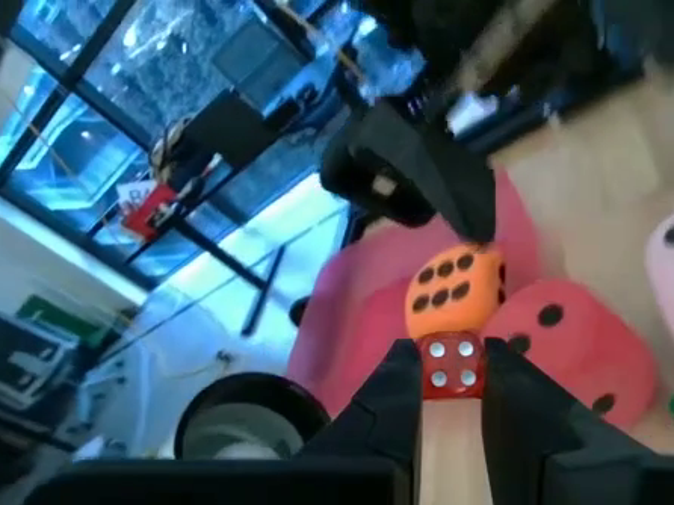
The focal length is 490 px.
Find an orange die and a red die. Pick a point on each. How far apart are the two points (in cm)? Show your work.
Orange die: at (455, 292), depth ≈ 41.5 cm
Red die: at (556, 324), depth ≈ 31.1 cm
Gap across the image ≈ 5.4 cm
Depth gap = 41.5 − 31.1 = 10.4 cm
Straight-line distance = √(gap across the image² + depth gap²) = √(5.4² + 10.4²) = 11.7 cm
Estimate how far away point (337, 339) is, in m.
0.614
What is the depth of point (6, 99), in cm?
309.0
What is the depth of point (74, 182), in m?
3.501
